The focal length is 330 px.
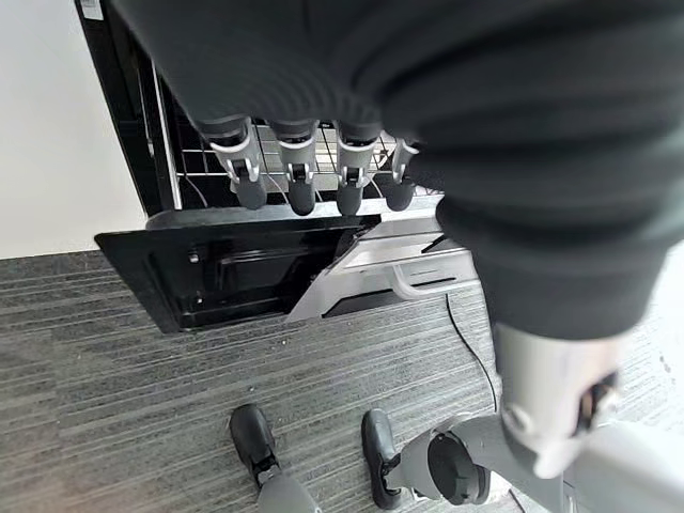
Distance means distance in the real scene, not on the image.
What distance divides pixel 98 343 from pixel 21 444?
0.195 m

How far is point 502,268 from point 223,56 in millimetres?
65

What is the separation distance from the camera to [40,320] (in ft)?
2.049

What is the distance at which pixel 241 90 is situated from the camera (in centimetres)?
7.1

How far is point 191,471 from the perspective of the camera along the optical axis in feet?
2.112

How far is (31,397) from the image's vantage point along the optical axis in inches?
23.18

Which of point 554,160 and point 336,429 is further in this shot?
point 336,429

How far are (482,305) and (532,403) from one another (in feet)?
3.244

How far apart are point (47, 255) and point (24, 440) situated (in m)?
0.339

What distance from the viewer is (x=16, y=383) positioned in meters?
0.586

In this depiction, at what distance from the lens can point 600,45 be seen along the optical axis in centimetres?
3.6

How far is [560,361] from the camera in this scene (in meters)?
0.078

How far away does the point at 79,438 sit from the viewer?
1.959 feet

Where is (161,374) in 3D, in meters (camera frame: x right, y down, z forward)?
(-0.377, 0.195, 0.671)

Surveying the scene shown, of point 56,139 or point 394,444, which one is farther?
point 394,444

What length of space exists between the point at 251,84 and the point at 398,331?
85.7cm

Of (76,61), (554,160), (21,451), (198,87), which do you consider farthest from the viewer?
(21,451)

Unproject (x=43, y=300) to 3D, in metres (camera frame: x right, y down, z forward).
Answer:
(-0.586, 0.045, 0.635)

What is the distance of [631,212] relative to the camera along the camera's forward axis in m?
0.046

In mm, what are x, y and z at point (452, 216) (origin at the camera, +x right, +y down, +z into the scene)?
(19, -12, 64)

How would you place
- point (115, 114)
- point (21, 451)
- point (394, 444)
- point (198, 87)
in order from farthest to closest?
point (394, 444) > point (21, 451) > point (115, 114) > point (198, 87)

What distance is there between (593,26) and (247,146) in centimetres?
12.3

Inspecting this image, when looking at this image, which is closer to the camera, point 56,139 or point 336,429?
point 56,139
